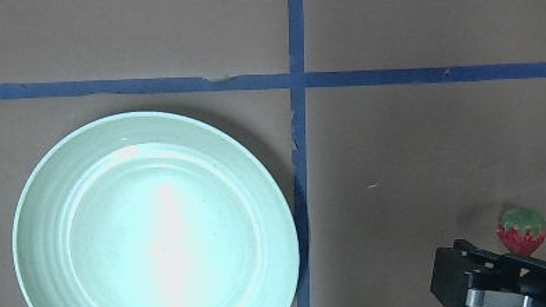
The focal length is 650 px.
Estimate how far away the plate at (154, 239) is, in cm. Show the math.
True span ~ 19.8 cm
Opposite edges: (13, 250), (297, 250)
Span in pixels = 297 - 13 = 284 px
Depth = focal length * true span / span in pixels = 650 * 19.8 / 284 = 45.3 cm
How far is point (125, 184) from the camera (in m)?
0.452
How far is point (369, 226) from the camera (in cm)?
46.1
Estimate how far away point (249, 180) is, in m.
0.441
